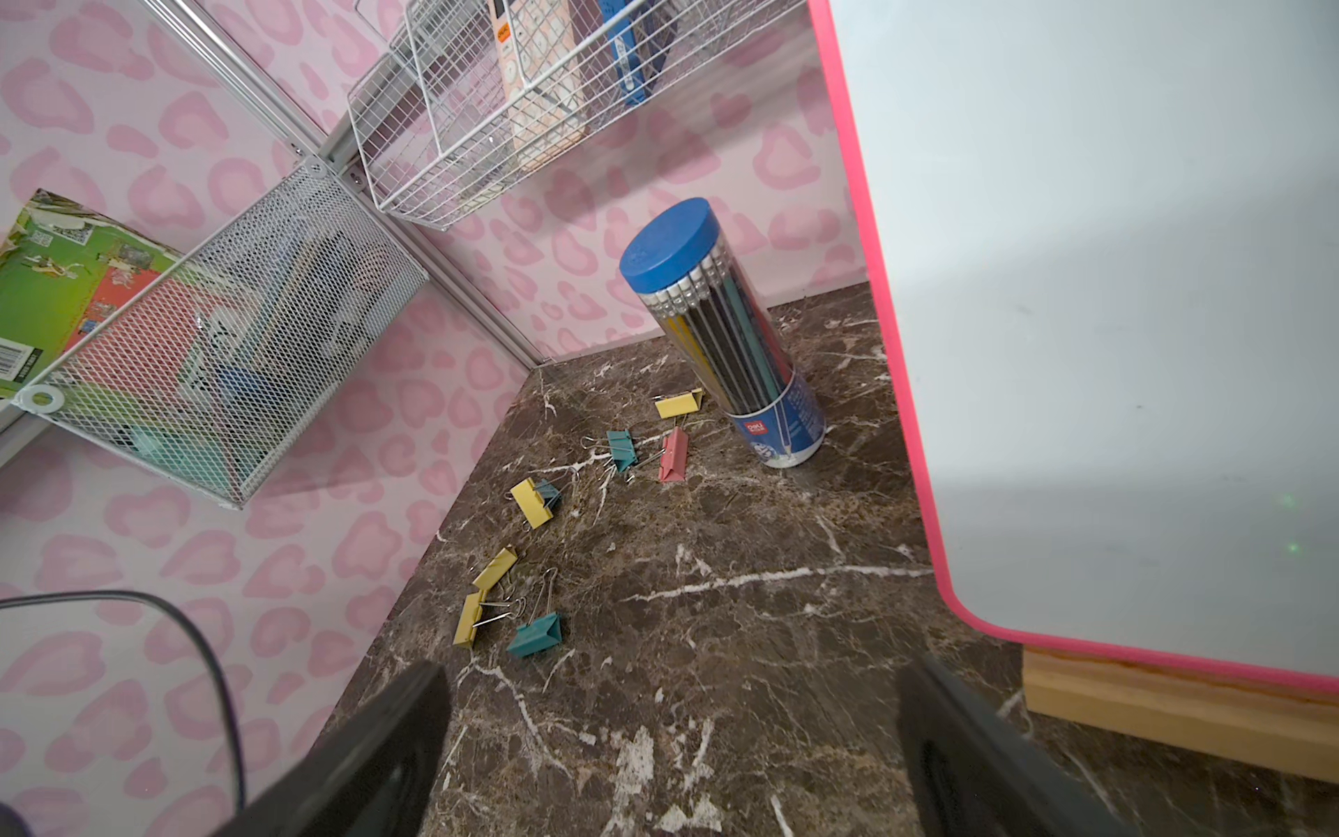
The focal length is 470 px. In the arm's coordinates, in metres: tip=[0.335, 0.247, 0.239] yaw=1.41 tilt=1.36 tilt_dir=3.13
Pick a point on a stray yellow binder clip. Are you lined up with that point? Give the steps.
Stray yellow binder clip: at (676, 405)
Spot straight below the gripper: below the image
Offset right in the image ≈ -0.120 m
Offset up in the image ≈ 0.358 m
Image right, in the arm's axes = (cos(yaw), sin(yaw)) = (cos(1.41), sin(1.41)) = (0.160, 0.987)
Image up, in the arm's axes = (-sin(yaw), cos(yaw)) = (-0.987, 0.160)
Move = offset right * image right + offset up * image up = -0.120 * (0.160, 0.987) + 0.358 * (-0.987, 0.160) = (-0.373, -0.061) m
New position = tip + move = (0.335, 0.247) + (-0.373, -0.061) = (-0.038, 0.186) m
Distance to move = sqrt((-0.373)^2 + (-0.061)^2) = 0.378 m
Lined up (within 0.02 m)? 0.378 >= 0.02, so no
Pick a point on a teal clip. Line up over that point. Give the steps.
Teal clip: at (541, 635)
Spot straight below the gripper: below the image
Offset right in the image ≈ -0.274 m
Offset up in the image ≈ 0.160 m
Image right, in the arm's axes = (cos(yaw), sin(yaw)) = (cos(1.41), sin(1.41)) = (0.160, 0.987)
Image up, in the arm's axes = (-sin(yaw), cos(yaw)) = (-0.987, 0.160)
Move = offset right * image right + offset up * image up = -0.274 * (0.160, 0.987) + 0.160 * (-0.987, 0.160) = (-0.202, -0.245) m
New position = tip + move = (0.335, 0.247) + (-0.202, -0.245) = (0.133, 0.002) m
Distance to move = sqrt((-0.202)^2 + (-0.245)^2) = 0.318 m
Lined up before the move (within 0.02 m)? 0.318 >= 0.02, so no
